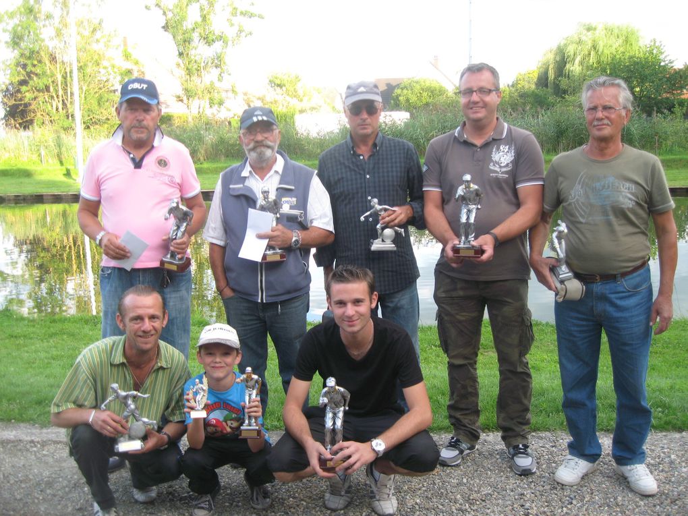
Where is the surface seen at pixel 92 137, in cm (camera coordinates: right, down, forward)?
(-1257, -601, 3475)

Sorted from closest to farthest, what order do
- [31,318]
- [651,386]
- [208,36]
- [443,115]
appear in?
[651,386] → [31,318] → [443,115] → [208,36]

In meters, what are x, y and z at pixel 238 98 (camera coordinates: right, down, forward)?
(-7.62, -11.49, 50.16)

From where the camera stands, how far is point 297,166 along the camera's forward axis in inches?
180

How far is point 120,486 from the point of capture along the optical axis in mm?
4145

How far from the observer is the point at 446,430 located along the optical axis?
4.98 m

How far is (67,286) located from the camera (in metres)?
11.4

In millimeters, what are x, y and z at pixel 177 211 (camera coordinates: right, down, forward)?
(-1022, -285, 4254)

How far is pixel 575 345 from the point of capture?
4.11m

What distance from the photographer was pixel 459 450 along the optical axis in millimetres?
4418

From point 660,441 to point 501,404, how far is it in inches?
46.7

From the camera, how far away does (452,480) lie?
164 inches

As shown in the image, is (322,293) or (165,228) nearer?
(165,228)

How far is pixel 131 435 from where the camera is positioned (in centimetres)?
362

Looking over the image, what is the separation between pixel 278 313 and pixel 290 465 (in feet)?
3.61

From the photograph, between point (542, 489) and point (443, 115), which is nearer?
point (542, 489)

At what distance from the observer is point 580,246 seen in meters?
3.95

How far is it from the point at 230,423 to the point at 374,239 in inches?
61.8

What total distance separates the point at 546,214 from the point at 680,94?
31.8 meters

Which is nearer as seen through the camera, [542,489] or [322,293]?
[542,489]

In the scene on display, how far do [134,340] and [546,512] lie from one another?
241cm

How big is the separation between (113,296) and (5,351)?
411cm

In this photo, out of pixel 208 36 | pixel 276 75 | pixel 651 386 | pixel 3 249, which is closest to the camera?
pixel 651 386
